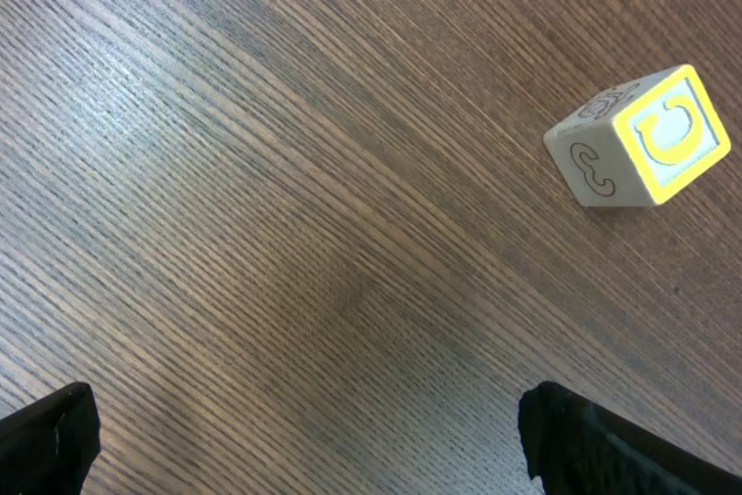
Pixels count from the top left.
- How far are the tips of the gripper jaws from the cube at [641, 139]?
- 11.6 centimetres
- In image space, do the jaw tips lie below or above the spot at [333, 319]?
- below
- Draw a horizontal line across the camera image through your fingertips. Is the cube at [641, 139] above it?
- yes
